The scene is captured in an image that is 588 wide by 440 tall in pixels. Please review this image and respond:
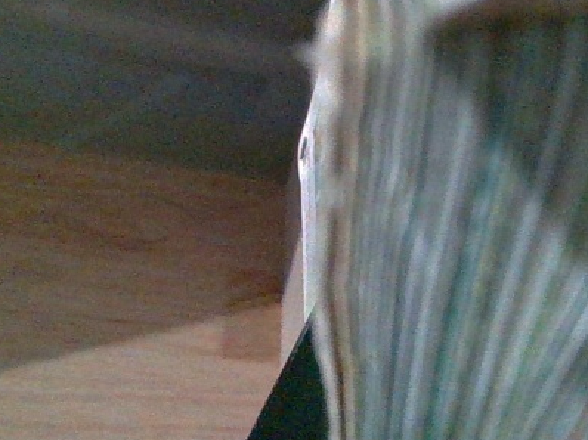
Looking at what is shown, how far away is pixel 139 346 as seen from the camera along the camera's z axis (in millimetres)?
334

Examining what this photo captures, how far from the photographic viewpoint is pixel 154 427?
0.30 m

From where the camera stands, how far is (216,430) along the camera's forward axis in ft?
1.00

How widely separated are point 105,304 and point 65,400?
65 mm

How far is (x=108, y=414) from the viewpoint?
0.30m

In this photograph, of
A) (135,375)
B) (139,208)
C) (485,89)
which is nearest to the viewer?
(485,89)

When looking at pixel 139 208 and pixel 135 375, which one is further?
pixel 139 208

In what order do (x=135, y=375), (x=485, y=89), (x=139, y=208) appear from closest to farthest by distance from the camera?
(x=485, y=89) → (x=135, y=375) → (x=139, y=208)

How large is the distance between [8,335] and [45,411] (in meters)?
0.05

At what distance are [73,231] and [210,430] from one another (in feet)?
0.56

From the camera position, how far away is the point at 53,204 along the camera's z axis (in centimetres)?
40.9

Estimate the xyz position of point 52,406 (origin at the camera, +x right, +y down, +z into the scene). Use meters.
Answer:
(-0.118, 0.092, 0.296)

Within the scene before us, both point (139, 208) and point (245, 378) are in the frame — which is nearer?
point (245, 378)

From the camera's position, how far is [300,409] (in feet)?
0.23

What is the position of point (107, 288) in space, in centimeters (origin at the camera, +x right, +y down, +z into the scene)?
(-11.3, 4.1, 36.1)

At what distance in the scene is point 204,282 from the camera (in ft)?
1.25

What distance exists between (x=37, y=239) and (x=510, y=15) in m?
0.36

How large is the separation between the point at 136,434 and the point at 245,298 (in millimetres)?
109

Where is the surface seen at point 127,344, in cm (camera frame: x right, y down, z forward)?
(-9.2, 6.9, 33.3)

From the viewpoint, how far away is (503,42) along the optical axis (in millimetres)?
71

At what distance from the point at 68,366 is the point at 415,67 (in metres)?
0.29

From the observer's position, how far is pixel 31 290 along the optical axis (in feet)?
1.15
